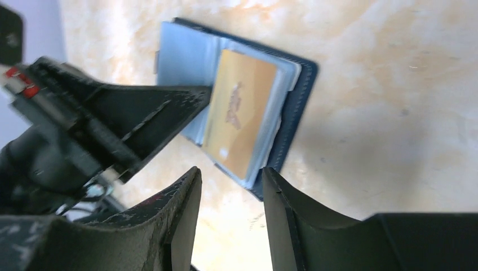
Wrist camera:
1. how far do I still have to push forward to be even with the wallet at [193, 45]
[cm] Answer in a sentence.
For the fingertips to be even with the wallet at [193, 45], the arm must advance 10.5 centimeters.
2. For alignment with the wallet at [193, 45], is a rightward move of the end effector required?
no
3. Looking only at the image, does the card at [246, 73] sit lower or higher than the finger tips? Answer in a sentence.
The card at [246, 73] is higher in the image.
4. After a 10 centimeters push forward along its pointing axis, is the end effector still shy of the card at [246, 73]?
no
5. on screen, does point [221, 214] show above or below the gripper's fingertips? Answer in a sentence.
In the photo, point [221, 214] is below the gripper's fingertips.
